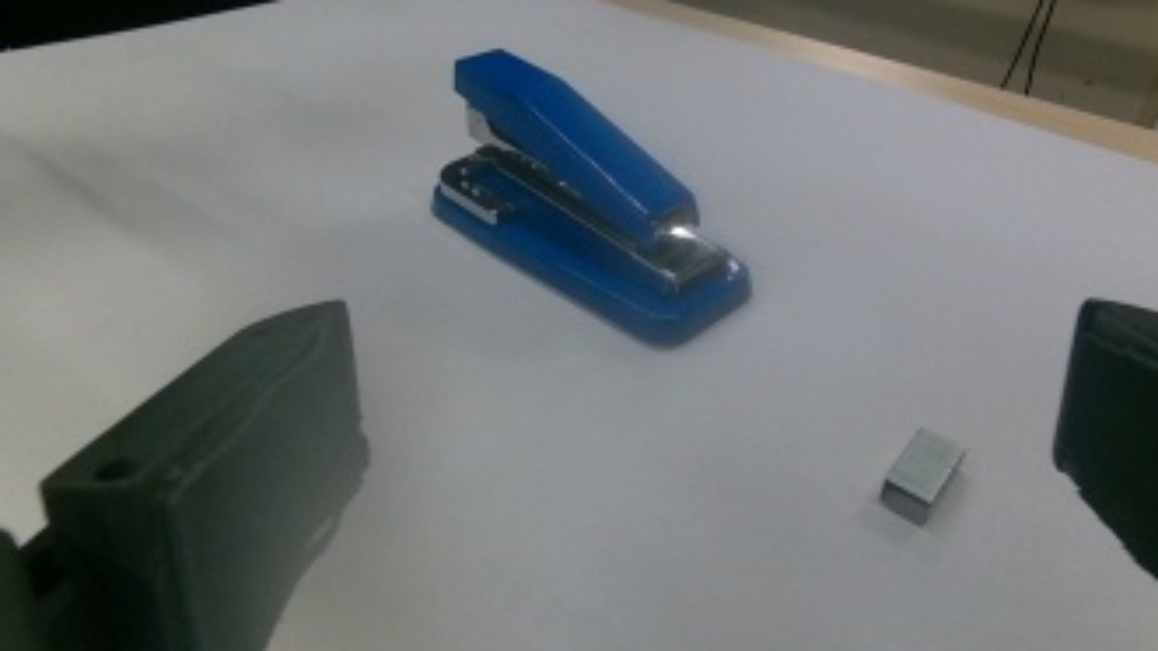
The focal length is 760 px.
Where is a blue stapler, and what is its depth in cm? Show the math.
Pixel: (561, 194)
Edges: (539, 277), (628, 138)
Span in pixels = sqrt((628 - 539)**2 + (277 - 138)**2) = 165 px
True span ~ 5.7 cm
Distance from the camera = focal length * true span / span in pixels = 760 * 5.7 / 165 = 26.3 cm
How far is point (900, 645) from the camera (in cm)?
16.4
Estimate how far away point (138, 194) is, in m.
0.317
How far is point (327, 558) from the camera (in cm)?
17.9
